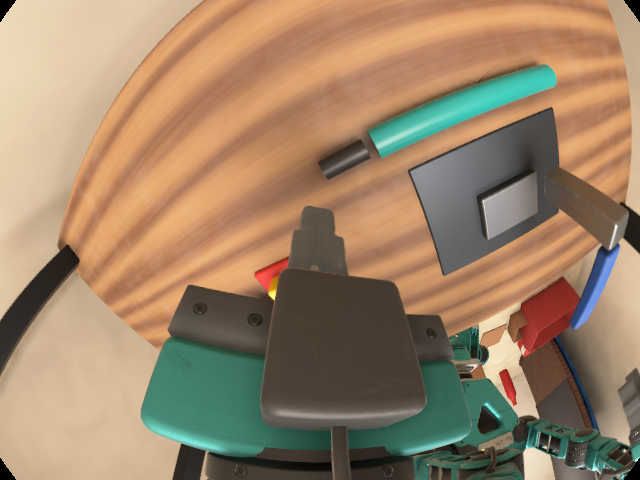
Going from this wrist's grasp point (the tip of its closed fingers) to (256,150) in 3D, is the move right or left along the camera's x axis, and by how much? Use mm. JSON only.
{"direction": "left", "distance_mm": 57}

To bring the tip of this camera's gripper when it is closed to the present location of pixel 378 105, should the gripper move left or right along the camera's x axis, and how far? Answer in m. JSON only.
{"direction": "right", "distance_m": 0.055}

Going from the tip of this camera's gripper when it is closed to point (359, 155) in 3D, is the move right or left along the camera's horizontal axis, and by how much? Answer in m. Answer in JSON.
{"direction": "right", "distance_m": 0.036}

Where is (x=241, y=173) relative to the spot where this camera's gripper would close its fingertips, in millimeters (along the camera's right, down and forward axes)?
(-75, -56, 59)

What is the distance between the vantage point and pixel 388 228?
24.5 centimetres

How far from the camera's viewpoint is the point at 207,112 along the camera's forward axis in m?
0.181

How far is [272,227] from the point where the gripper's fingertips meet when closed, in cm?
10.4

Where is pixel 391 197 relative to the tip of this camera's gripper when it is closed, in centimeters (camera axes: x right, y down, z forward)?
(7.6, -3.3, 6.8)

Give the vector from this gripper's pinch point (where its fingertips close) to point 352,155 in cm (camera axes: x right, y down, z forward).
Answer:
(3.0, -6.0, 2.6)

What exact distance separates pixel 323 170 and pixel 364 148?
39 mm

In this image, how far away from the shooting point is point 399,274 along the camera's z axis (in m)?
0.281

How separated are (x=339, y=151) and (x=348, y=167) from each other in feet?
0.052

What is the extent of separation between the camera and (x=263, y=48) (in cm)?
15.0

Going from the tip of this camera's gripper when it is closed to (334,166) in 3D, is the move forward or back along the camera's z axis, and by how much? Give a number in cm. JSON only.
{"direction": "forward", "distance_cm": 3.2}

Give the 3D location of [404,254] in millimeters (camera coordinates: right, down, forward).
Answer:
(100, 17, 264)

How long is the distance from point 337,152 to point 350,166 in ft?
0.054

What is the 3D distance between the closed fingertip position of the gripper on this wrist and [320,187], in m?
0.077

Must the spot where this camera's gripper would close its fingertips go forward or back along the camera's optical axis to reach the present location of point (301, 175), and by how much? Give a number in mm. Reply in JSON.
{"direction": "forward", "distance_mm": 59}

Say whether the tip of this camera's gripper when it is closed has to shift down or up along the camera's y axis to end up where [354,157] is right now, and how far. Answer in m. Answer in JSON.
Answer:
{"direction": "up", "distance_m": 0.058}

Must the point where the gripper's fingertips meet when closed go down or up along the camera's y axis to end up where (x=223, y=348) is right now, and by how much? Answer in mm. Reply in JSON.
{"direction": "down", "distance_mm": 40}
